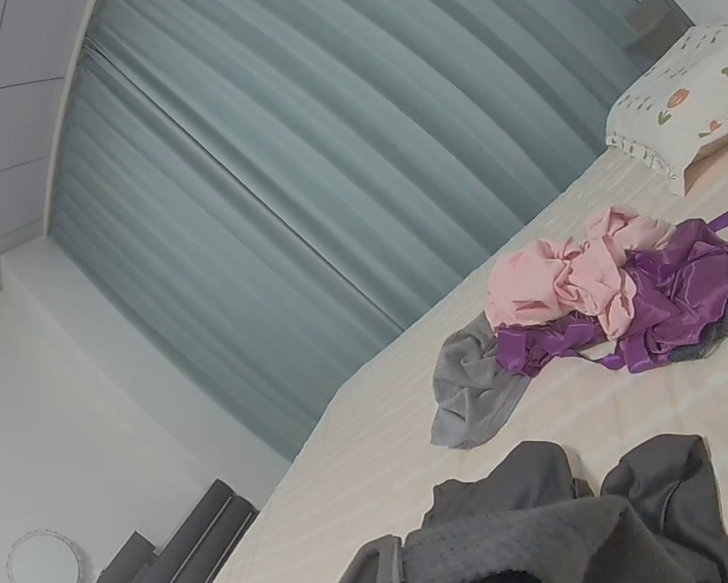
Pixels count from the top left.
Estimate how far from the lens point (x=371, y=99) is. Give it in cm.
157.4 cm
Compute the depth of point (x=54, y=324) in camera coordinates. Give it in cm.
249.4 cm
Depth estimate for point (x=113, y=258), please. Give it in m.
2.621 m
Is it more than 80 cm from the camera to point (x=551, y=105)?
yes
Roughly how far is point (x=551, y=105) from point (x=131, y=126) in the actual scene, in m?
2.164 m
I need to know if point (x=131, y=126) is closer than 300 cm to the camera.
yes
